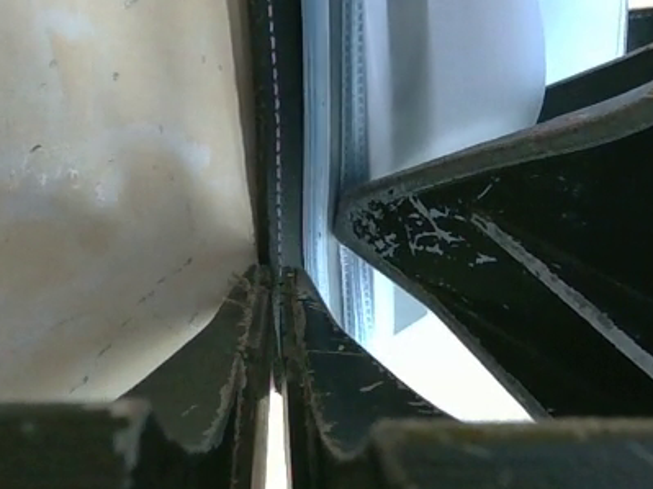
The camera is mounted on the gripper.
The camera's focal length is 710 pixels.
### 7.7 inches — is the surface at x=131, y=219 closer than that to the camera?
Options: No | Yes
Yes

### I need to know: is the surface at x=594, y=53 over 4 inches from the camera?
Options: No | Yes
Yes

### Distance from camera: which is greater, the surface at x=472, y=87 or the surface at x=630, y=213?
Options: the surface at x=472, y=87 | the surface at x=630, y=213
the surface at x=472, y=87

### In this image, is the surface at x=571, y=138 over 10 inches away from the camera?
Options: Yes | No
No

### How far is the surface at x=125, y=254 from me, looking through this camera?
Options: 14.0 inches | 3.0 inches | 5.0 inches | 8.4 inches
5.0 inches

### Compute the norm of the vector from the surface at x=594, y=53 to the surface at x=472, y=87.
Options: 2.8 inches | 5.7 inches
2.8 inches

